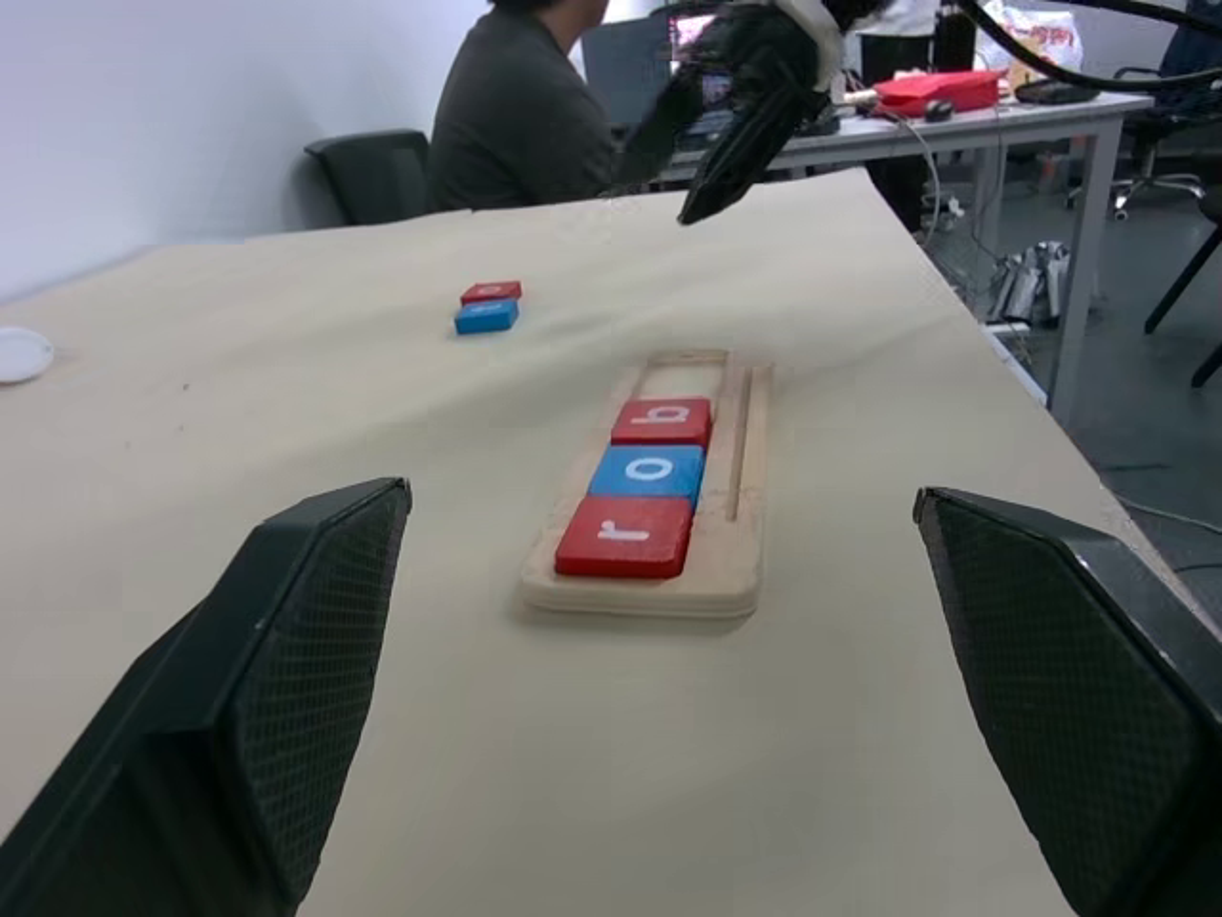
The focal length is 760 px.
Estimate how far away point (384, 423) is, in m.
0.330
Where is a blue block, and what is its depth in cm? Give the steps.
Pixel: (631, 469)
Endpoints: (599, 465), (702, 477)
Size in the image = sqrt((702 - 599)^2 + (477 - 465)^2) = 104 px
True size ≈ 3.4 cm
Depth = focal length * true size / size in the image = 760 * 3.4 / 104 = 24.8 cm
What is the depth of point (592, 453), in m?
0.260
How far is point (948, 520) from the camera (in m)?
0.096
